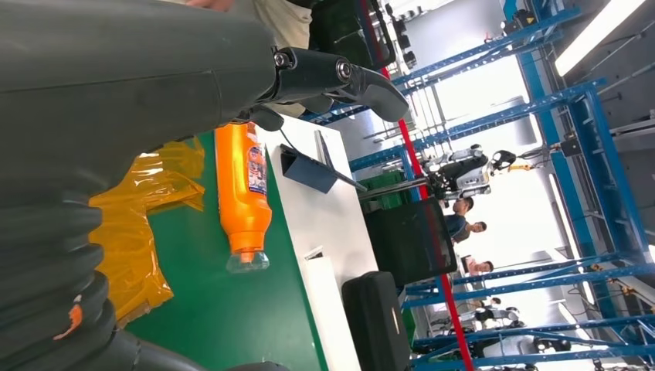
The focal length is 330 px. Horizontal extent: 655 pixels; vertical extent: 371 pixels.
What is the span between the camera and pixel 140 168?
1.380ft

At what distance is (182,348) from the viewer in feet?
1.315

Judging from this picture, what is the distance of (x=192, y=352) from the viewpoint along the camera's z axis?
413 millimetres
